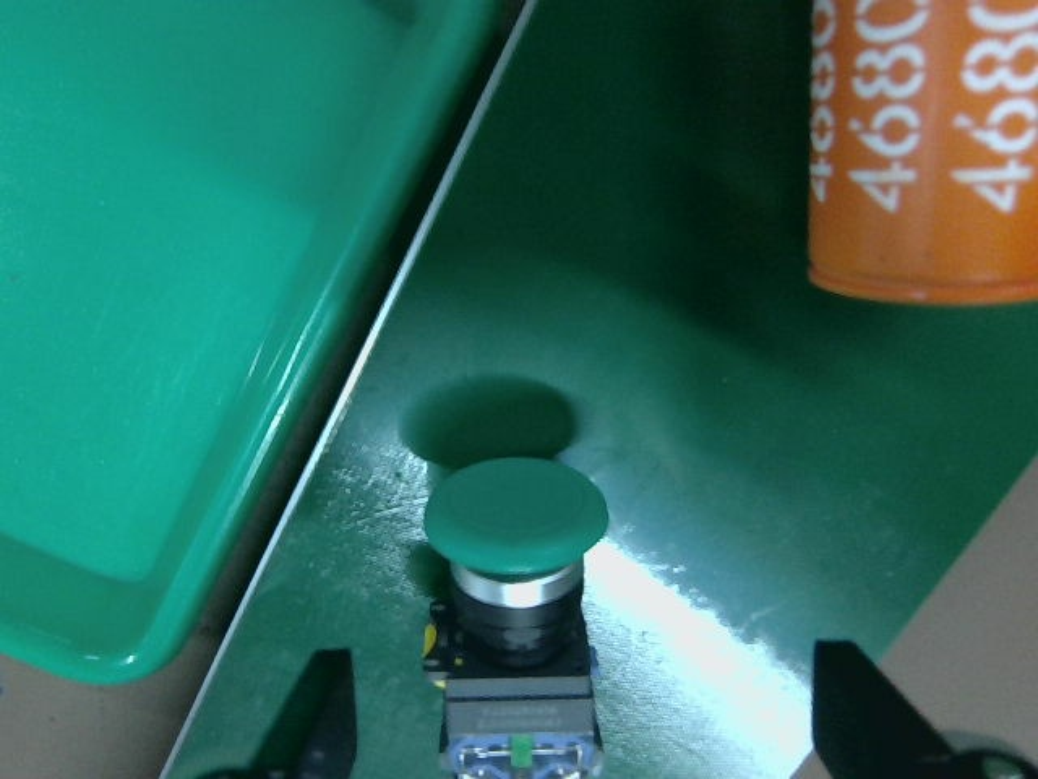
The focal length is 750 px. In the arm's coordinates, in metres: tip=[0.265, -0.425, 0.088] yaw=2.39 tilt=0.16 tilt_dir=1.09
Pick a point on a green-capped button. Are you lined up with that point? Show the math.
Green-capped button: pixel (513, 515)
Spot straight below the gripper: (577, 661)
Offset right in the image ≈ -0.013 m
Offset up in the image ≈ 0.034 m
Image right, in the arm's axes = (cos(yaw), sin(yaw)) = (cos(2.39), sin(2.39)) = (-0.731, 0.683)
Image up, in the arm's axes = (-sin(yaw), cos(yaw)) = (-0.683, -0.731)
Move = offset right · image right + offset up · image up = -0.013 · (-0.731, 0.683) + 0.034 · (-0.683, -0.731) = (-0.014, -0.034) m
Target = tip + move = (0.265, -0.425) + (-0.014, -0.034) = (0.251, -0.459) m
Distance to move = √((-0.014)² + (-0.034)²) = 0.037 m
Lined up (within 0.02 m)? 0.037 ≥ 0.02, so no
